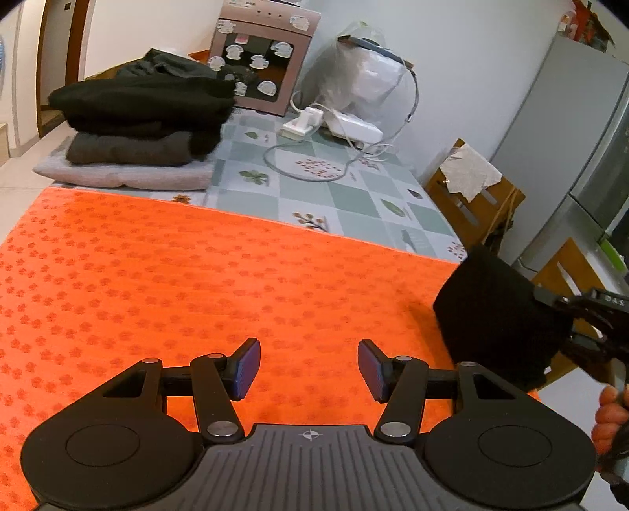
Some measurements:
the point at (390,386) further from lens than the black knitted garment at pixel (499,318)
No.
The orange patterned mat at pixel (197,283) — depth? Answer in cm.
30.4
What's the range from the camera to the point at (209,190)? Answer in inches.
16.9
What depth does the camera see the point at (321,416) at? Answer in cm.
24.6
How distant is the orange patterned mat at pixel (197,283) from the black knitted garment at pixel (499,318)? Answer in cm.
32.6
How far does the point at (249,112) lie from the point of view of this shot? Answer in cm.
74.6
